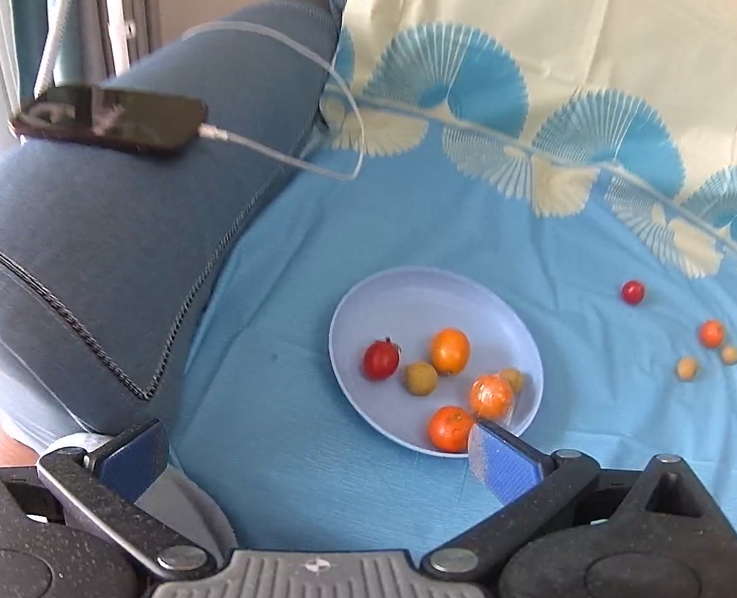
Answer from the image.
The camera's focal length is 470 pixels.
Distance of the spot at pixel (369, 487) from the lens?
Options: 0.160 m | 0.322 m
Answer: 0.322 m
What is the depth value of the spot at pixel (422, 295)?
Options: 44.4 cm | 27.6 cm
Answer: 44.4 cm
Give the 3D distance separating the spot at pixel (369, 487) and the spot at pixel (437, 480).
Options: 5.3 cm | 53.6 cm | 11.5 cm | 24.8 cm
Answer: 5.3 cm
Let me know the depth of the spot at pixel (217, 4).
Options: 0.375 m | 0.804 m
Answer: 0.804 m
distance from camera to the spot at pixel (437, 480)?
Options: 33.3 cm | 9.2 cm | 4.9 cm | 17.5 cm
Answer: 33.3 cm
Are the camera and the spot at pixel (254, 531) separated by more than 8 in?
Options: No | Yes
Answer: Yes
